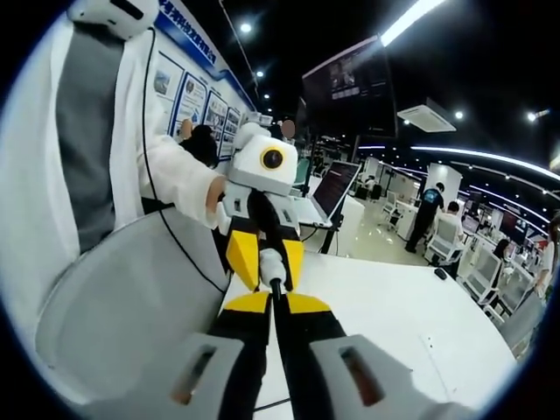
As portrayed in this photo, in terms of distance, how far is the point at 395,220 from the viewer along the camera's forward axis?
4.03 metres

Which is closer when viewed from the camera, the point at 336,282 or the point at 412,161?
the point at 336,282

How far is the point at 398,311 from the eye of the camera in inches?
17.45

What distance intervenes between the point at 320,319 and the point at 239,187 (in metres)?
0.17

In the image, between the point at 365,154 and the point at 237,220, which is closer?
the point at 237,220

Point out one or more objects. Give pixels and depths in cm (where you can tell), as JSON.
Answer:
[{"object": "gland", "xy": [269, 261], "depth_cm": 14.7}, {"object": "cable", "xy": [277, 287]}]

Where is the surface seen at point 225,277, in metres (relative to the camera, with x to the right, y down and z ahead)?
(-0.146, 0.181, 0.466)

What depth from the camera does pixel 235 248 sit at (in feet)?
0.50

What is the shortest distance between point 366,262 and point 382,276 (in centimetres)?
11.2

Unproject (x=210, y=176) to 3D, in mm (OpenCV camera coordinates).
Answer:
(-116, -59, 294)

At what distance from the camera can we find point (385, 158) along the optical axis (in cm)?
492.0

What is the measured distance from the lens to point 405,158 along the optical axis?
4.68 metres

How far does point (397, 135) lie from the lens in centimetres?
43.7

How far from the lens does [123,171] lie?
0.679 feet

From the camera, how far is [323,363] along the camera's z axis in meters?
0.04

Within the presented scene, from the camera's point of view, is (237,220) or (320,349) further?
(237,220)

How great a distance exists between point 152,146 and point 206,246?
0.841 ft

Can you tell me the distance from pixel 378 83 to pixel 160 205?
680mm
